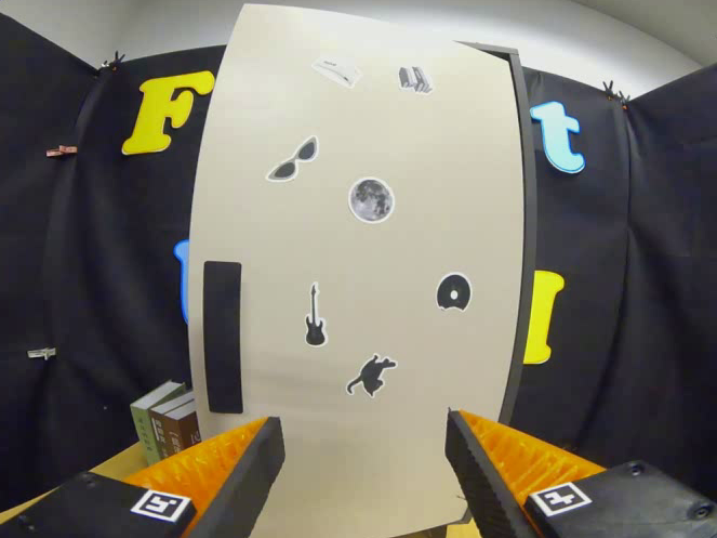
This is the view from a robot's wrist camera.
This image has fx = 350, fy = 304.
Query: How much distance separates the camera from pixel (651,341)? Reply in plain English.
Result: Along the camera's viewing axis, pixel (651,341) is 792 mm out.
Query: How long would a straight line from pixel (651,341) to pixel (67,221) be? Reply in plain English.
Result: The straight-line distance between pixel (651,341) and pixel (67,221) is 1825 mm.
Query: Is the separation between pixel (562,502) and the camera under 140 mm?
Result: yes
